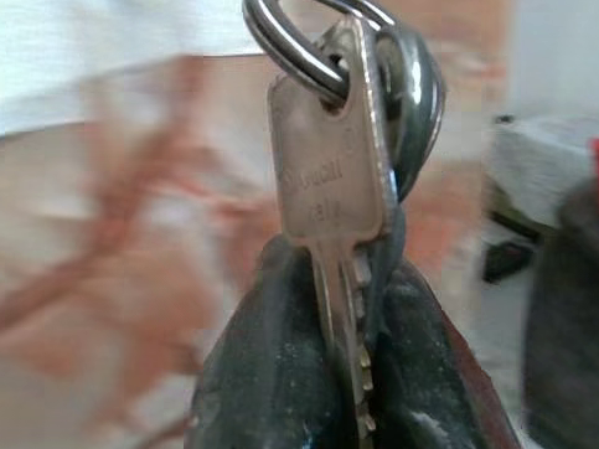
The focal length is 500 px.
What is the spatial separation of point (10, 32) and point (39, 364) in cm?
8.4

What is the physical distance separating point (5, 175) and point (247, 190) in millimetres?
63

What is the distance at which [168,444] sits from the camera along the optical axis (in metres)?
0.17

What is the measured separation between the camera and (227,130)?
0.14m

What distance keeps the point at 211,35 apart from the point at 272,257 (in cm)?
7.3

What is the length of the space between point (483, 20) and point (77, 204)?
174 mm

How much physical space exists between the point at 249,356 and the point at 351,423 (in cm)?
1.5

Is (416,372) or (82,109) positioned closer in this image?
(416,372)

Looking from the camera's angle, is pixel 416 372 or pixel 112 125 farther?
pixel 112 125

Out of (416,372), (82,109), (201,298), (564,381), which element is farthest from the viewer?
(564,381)

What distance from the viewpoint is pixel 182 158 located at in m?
0.14

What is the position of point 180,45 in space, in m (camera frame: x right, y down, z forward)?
(-0.030, -0.045, 0.123)

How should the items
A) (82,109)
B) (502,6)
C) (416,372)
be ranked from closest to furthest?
(416,372), (82,109), (502,6)

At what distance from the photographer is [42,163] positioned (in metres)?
0.12

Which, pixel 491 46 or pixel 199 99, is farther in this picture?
pixel 491 46

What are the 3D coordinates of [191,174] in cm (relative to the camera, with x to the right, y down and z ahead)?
(-3.0, -1.4, 13.7)

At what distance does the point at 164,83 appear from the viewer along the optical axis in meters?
0.12

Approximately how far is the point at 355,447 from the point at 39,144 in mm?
97

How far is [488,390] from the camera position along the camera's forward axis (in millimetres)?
64

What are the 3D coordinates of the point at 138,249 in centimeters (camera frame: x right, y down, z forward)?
(-4.5, 0.7, 13.7)

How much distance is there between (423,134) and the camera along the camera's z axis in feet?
0.21

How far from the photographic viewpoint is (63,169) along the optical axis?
11.8 cm

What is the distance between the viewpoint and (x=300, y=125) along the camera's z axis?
0.247ft
